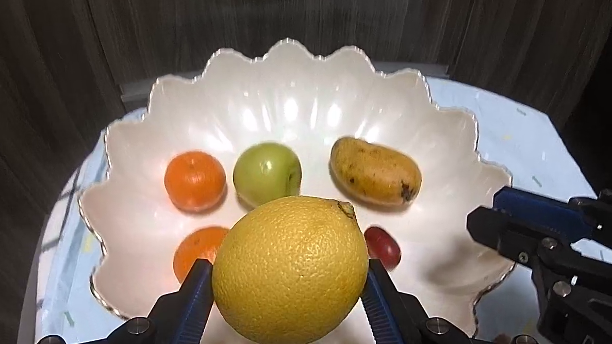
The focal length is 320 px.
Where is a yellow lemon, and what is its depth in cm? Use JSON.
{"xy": [291, 269], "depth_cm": 9.3}
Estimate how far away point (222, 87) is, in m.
0.268
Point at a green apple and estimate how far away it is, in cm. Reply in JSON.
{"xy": [268, 173], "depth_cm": 20.8}
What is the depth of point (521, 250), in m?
0.102
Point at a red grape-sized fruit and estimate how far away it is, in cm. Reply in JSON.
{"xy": [382, 243], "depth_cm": 20.2}
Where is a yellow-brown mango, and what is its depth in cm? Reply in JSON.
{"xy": [376, 172], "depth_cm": 21.8}
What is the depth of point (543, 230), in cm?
9.7
